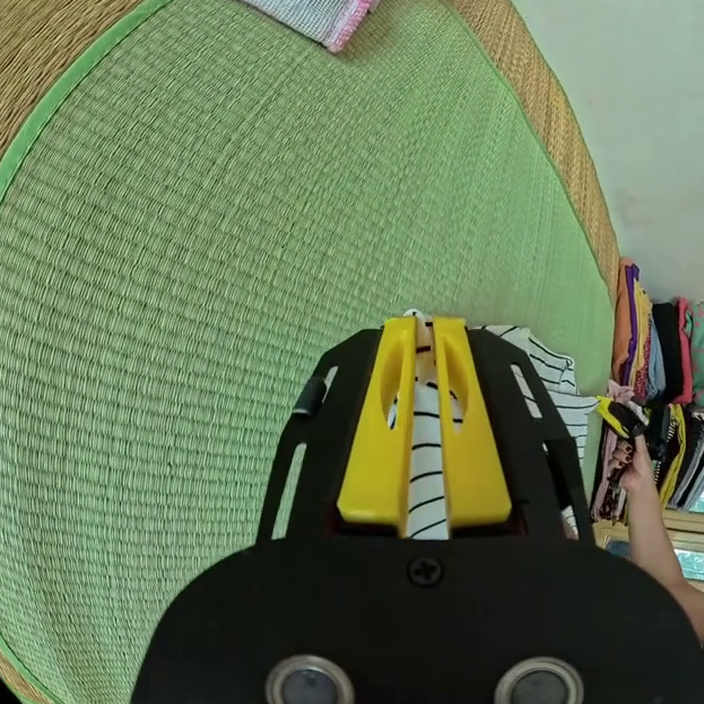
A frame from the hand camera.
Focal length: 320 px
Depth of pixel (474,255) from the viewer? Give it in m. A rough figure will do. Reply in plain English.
Seen from the camera, pixel (474,255) lies at a depth of 0.39m.

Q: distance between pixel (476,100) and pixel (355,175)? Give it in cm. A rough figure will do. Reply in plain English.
Between pixel (476,100) and pixel (355,175), the distance is 31cm.

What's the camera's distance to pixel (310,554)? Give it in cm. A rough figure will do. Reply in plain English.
Relative to the camera, pixel (310,554) sits at a depth of 6cm.

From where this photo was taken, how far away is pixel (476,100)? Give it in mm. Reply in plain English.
The estimated depth of pixel (476,100) from the camera is 368mm.

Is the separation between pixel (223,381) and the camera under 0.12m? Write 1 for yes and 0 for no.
0

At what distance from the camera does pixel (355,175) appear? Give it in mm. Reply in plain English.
The z-distance from the camera to pixel (355,175) is 268mm.

